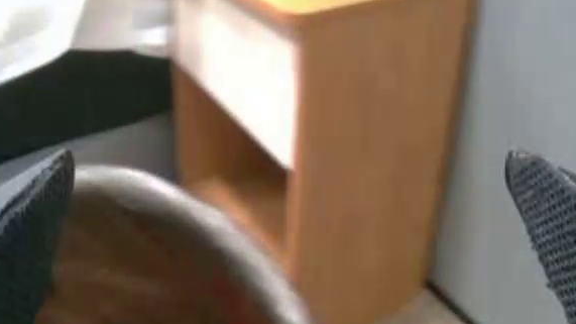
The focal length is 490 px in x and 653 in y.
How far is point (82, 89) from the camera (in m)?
0.857
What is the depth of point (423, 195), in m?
0.786
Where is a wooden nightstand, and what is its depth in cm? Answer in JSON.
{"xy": [321, 68], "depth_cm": 58.3}
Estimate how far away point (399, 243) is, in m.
0.798
